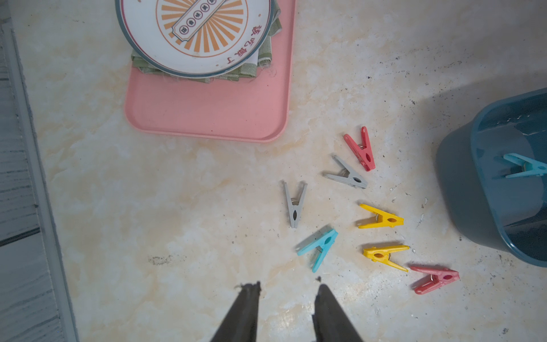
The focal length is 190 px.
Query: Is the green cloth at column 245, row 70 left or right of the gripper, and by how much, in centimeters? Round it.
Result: left 5
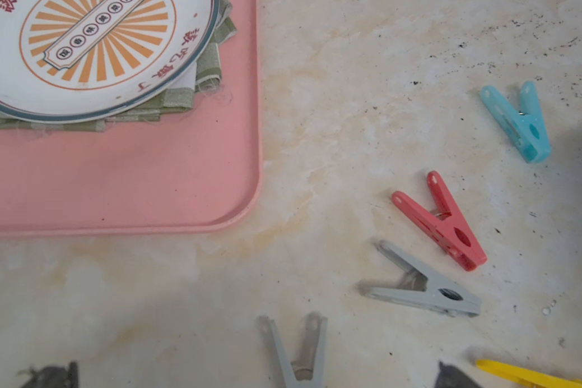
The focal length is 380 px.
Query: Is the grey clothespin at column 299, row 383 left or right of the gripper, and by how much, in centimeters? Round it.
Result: right 3
